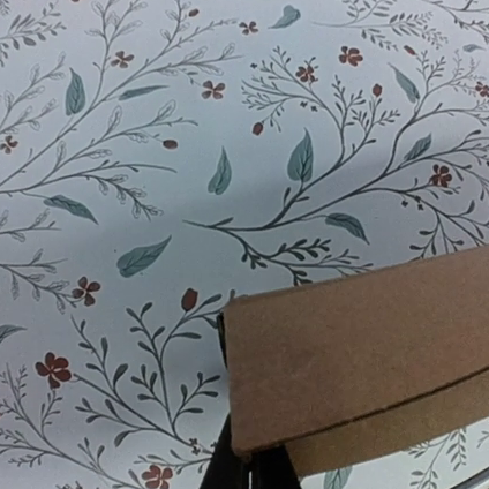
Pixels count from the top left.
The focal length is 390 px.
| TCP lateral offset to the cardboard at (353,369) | 22 millimetres right |
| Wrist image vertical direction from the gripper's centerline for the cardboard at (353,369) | Up |
